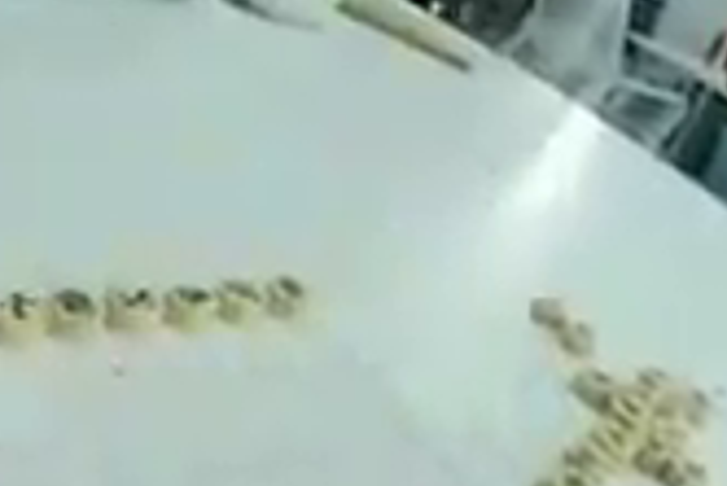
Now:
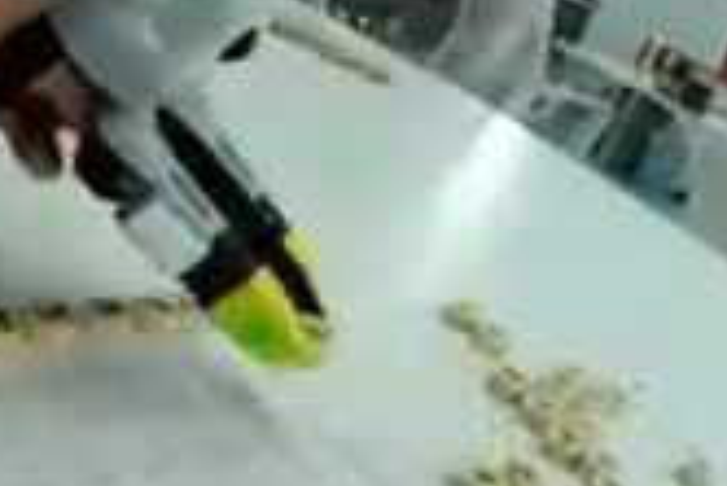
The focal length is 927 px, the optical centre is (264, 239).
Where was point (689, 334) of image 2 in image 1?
out of view
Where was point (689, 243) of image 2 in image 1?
out of view
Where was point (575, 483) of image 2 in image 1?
out of view
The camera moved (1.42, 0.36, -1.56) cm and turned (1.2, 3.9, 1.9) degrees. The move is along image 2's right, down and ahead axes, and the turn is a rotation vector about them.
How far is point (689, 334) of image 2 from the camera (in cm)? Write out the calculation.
In image 1: out of view, so can't triangulate
Estimated depth ≈ 76.8 cm
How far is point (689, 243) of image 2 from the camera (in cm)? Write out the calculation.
In image 1: out of view, so can't triangulate
Estimated depth ≈ 110.0 cm
